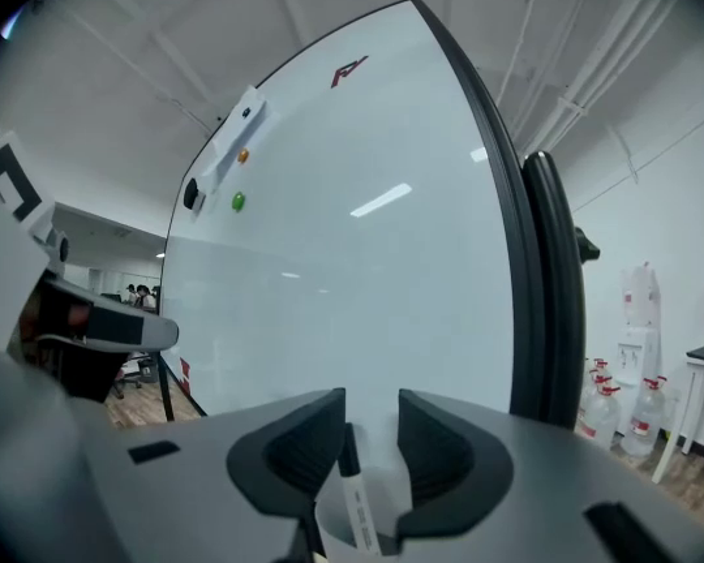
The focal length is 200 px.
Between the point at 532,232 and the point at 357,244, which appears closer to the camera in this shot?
the point at 532,232

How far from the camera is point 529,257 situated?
91mm

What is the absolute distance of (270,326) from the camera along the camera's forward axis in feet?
0.687

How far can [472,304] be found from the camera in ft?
0.351

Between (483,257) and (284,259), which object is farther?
(284,259)

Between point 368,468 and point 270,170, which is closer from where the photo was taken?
point 368,468

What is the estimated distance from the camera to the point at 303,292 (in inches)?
7.34

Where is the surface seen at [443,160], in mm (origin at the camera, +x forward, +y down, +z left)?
(128, -93, -68)

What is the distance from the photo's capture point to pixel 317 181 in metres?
0.200

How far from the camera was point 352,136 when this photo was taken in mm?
184

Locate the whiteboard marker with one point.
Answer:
(359, 507)

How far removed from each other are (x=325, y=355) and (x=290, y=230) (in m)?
0.137

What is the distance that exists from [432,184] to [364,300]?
0.102 meters

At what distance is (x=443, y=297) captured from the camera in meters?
0.117

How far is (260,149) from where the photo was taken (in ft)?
0.996

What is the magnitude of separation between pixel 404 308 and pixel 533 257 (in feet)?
0.292

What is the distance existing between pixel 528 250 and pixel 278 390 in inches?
9.94

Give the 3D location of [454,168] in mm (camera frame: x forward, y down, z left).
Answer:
(123, -84, -73)
